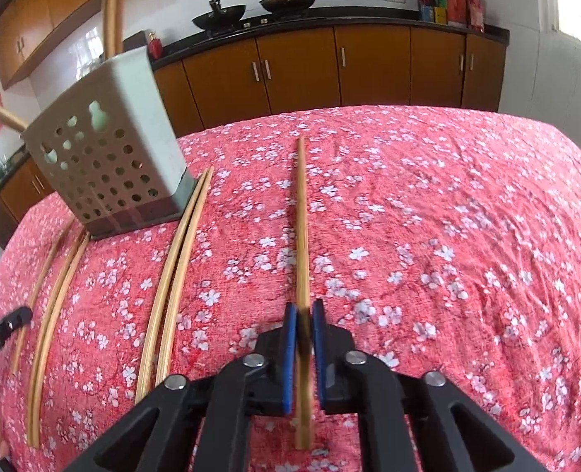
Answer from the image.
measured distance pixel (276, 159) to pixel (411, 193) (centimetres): 13.2
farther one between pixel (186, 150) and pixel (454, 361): pixel (186, 150)
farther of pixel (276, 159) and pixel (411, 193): pixel (276, 159)
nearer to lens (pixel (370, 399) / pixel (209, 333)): pixel (370, 399)
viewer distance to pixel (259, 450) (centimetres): 8.7
